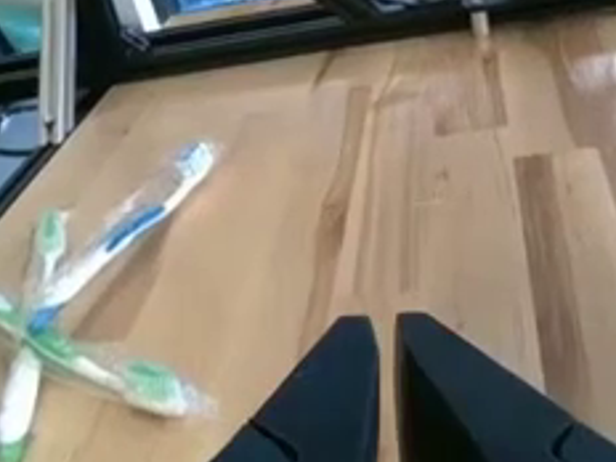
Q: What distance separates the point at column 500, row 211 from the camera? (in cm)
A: roughly 42.1 cm
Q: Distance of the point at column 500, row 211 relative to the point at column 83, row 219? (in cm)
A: roughly 24.2 cm
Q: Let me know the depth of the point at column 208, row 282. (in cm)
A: roughly 42.0 cm
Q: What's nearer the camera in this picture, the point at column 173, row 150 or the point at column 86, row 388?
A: the point at column 86, row 388
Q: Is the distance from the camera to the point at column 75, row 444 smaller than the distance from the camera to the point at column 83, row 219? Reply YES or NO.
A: YES
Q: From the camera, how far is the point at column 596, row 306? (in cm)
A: roughly 34.3 cm
